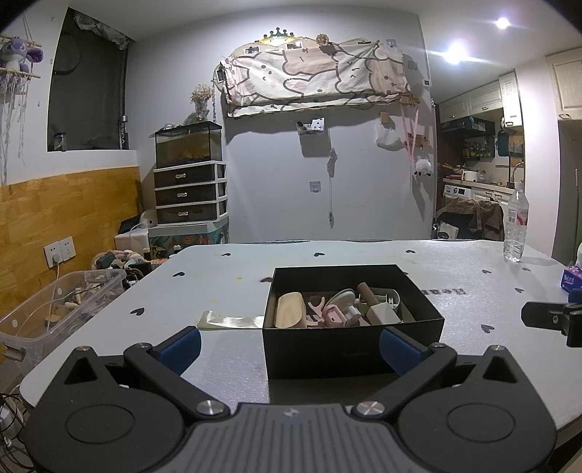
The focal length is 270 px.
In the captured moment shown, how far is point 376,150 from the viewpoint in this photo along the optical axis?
1.255 meters

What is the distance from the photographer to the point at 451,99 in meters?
2.450

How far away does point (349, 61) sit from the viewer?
107.8 cm

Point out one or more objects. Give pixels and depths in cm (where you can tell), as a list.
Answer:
- black open box [349, 355]: 26.8 cm
- flat shiny wrapper [228, 321]: 40.2 cm
- clear plastic bin [54, 309]
- white block [382, 313]: 35.0 cm

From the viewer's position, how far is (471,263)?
58.8cm

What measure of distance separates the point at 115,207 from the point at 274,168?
0.859 m

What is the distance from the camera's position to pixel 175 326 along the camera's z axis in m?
0.388

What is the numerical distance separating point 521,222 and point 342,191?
928mm

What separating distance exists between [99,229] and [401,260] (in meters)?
1.265

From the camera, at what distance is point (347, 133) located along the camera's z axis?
124.0cm

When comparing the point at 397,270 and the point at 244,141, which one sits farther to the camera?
the point at 244,141

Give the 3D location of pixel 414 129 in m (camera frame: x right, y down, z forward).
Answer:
(0.648, -0.711, 1.179)

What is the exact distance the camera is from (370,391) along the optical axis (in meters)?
0.256

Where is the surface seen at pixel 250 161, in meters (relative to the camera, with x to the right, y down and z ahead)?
(-0.210, -0.542, 1.332)

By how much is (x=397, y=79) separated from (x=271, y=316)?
1.365 metres

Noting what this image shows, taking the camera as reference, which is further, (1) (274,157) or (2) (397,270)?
(1) (274,157)

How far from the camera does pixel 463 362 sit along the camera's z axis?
79mm

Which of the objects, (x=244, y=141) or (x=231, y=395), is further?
(x=244, y=141)
